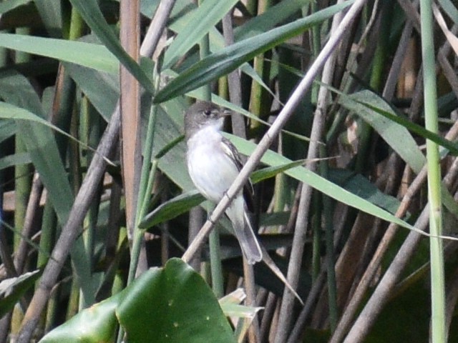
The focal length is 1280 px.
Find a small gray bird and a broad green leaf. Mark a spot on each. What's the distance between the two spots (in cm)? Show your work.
Small gray bird: pixel (217, 168), depth ≈ 114.5 cm
Broad green leaf: pixel (320, 184), depth ≈ 85.8 cm
Difference in the image plane ≈ 7.2 cm
Depth difference = 114.5 - 85.8 = 28.7 cm
Total distance = √(difference in the image plane² + depth difference²) = √(7.2² + 28.7²) = 29.6 cm
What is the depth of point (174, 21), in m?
0.984
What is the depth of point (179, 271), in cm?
78.8
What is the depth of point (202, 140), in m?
1.145
